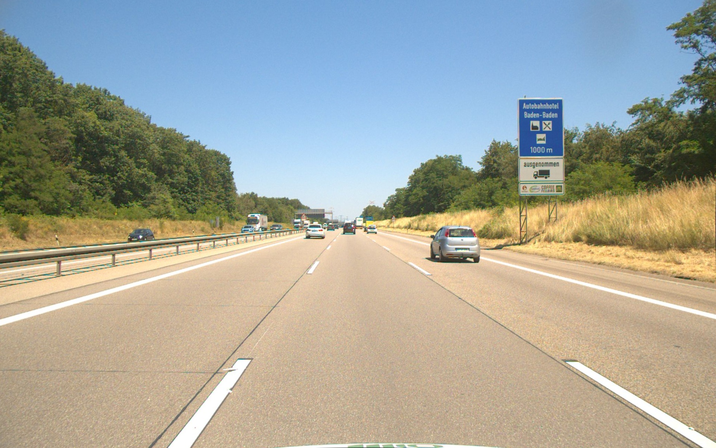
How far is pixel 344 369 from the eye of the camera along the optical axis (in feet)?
20.9

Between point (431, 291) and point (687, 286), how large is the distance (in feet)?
23.5

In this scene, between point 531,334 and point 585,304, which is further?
point 585,304

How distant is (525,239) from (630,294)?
2765 cm

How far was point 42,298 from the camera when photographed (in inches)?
477

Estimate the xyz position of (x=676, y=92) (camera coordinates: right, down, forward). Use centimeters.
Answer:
(2382, -929, 4588)

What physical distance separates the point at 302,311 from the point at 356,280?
232 inches

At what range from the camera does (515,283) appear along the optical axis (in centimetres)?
1583

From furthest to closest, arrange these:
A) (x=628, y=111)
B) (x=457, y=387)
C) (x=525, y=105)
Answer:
1. (x=628, y=111)
2. (x=525, y=105)
3. (x=457, y=387)

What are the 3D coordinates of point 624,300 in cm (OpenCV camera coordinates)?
(543, 158, 1252)

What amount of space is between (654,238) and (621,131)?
180ft

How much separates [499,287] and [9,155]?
68.6m

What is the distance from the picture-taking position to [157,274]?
1762 cm

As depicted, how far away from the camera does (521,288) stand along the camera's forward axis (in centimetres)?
1453

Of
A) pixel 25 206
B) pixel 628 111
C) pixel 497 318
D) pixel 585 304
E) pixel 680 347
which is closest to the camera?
pixel 680 347

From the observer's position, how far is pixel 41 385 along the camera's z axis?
222 inches

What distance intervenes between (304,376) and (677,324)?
20.9 ft

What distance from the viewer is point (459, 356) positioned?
7109 millimetres

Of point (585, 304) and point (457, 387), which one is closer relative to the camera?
point (457, 387)

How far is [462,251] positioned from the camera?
77.0ft

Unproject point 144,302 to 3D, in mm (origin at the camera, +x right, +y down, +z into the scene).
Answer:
(-4155, 1487, 11394)

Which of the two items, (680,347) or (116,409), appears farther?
(680,347)

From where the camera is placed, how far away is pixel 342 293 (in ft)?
44.1
